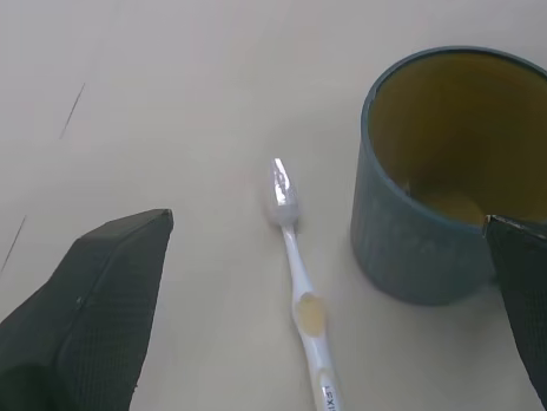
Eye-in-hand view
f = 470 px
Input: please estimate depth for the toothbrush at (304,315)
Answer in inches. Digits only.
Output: 8.7
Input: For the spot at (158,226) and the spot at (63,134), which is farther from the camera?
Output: spot at (63,134)
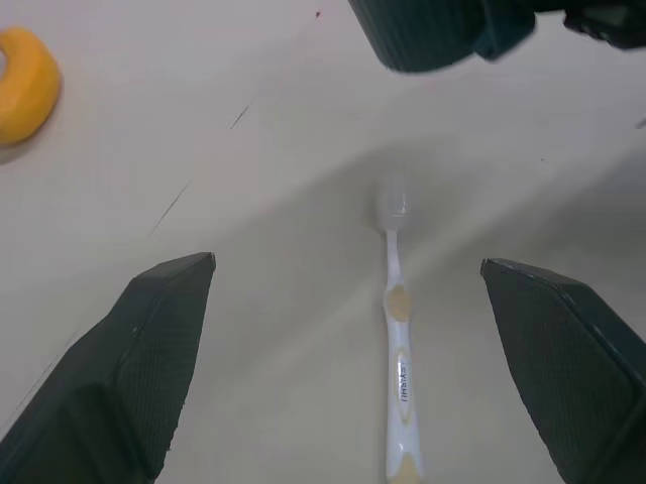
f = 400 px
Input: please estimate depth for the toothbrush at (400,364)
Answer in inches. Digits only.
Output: 8.1
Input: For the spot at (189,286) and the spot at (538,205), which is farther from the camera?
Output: spot at (538,205)
